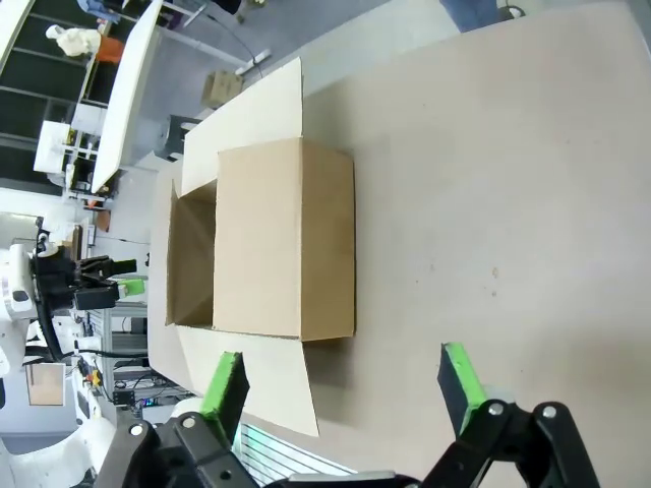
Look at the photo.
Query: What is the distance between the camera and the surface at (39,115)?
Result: about 4.13 m
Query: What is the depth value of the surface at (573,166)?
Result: about 0.31 m
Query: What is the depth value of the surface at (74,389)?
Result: about 2.17 m
